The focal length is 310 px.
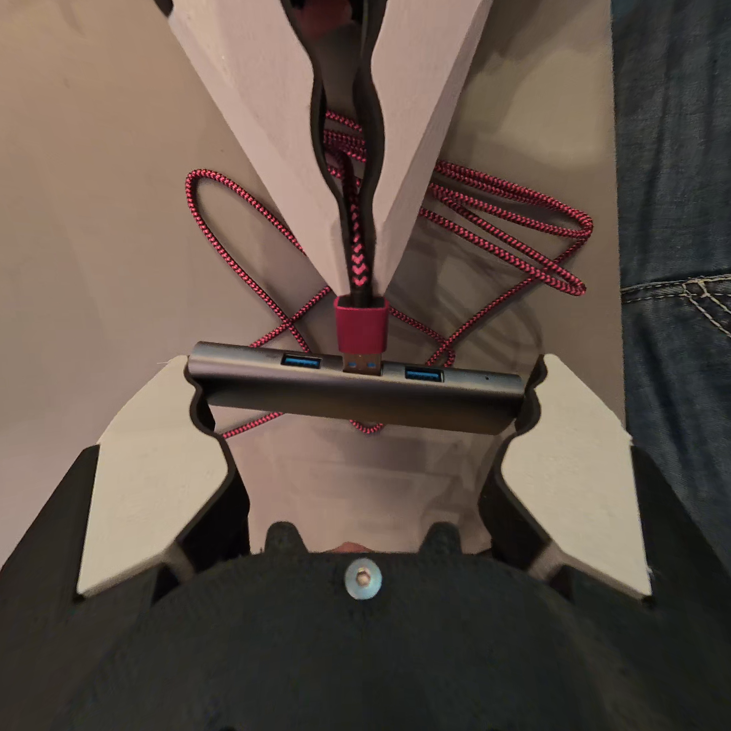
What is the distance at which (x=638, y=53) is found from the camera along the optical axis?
198 millimetres

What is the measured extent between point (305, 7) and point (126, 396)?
196 millimetres

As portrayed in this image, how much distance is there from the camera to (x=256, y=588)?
4.8 centimetres

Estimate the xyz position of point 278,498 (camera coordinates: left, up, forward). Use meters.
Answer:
(0.053, -0.081, 0.188)

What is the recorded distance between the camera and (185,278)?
166 mm

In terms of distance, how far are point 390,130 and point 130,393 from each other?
191 mm

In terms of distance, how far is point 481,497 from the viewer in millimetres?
75

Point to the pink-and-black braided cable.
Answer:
[496, 209]

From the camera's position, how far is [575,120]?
0.514ft

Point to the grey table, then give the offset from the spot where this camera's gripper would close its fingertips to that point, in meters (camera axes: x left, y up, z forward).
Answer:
(99, 178), offset (0.136, 0.085, 0.014)

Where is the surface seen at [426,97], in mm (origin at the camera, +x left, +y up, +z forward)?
(-12, 54, 62)

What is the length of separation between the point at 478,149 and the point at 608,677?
0.194 metres

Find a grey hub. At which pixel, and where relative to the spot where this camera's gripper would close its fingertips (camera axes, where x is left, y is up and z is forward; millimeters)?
(356, 389), offset (3, -18, -43)

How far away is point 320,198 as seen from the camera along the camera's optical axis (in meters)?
0.068

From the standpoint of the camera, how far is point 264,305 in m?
0.169

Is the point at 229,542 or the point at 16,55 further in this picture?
the point at 16,55

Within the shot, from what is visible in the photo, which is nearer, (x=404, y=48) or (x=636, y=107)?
(x=404, y=48)

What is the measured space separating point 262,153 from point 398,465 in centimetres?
16.6

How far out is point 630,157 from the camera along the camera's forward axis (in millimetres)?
204

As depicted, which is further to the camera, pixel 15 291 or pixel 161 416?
pixel 15 291
